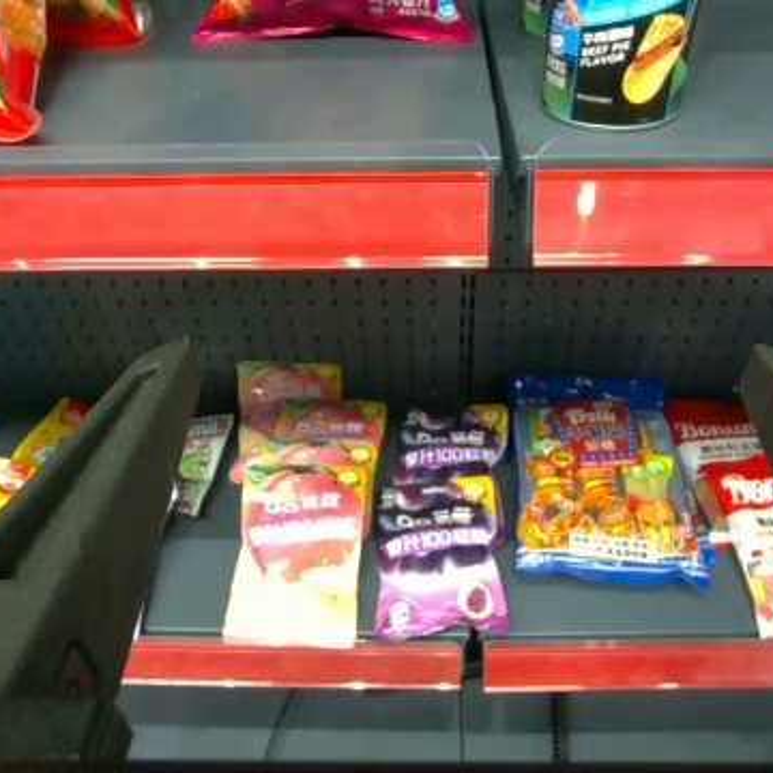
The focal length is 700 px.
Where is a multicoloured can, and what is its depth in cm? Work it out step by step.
Location: (617, 74)
Edges: (546, 64), (688, 64)
Size in the image = 688 - 546 = 142 px
Actual size: about 6.2 cm
Distance = focal length * actual size / size in the image = 700 * 6.2 / 142 = 30.6 cm
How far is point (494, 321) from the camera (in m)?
0.71
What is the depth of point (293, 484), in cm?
64.9
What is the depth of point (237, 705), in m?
0.92
